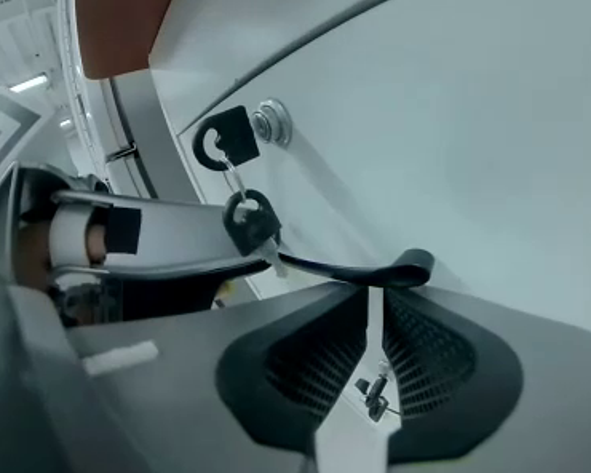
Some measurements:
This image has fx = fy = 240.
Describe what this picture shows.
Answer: A gripper with dark, ridged fingers is close to a pale panel, where a black-headed key sits by a round metal lock with a second key hanging from it.
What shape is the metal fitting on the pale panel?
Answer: Round
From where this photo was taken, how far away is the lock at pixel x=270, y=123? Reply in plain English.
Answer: Estimated at 96 millimeters.
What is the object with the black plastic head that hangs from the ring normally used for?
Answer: It is used to open or close a lock.
